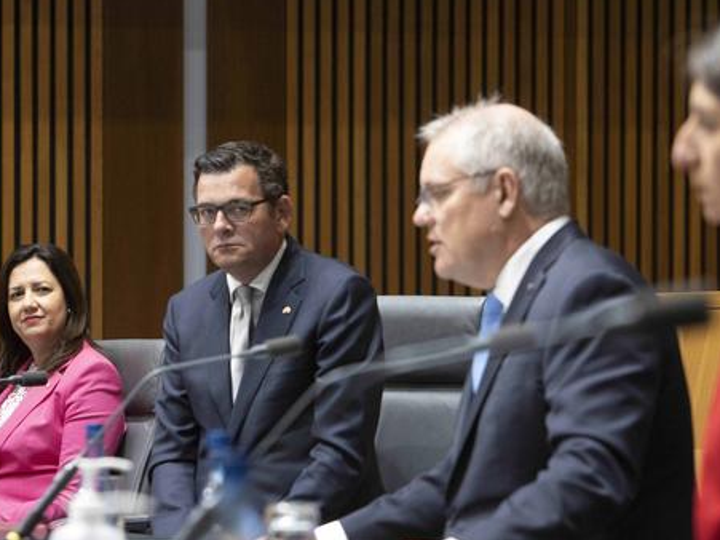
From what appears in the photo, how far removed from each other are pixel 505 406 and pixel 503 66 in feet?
24.9

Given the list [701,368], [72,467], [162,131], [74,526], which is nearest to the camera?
[74,526]

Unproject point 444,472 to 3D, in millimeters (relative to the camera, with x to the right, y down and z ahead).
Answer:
(151, 361, 4790)

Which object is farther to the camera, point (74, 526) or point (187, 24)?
point (187, 24)

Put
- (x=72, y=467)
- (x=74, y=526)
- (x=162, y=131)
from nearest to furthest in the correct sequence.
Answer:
(x=74, y=526), (x=72, y=467), (x=162, y=131)

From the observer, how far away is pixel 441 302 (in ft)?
22.3

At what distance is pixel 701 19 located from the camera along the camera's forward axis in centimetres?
1179

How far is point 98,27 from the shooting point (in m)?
11.4

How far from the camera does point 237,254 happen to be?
21.8ft

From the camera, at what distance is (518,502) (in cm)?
417

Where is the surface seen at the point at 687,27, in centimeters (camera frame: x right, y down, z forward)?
(148, -109, 1211)

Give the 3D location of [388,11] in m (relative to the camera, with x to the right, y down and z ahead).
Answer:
(0.13, -1.14, 11.82)

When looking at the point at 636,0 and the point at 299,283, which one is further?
the point at 636,0

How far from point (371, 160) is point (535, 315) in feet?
24.3

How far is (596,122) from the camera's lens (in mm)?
11967

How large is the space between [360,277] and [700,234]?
581 cm

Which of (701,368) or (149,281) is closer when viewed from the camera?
(701,368)

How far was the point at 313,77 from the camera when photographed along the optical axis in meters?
11.7

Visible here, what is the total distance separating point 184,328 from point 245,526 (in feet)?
13.0

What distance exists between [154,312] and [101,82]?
1.00 m

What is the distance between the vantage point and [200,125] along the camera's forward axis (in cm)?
1146

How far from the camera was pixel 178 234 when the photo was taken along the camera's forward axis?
11.4 metres

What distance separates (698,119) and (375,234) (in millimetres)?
8913
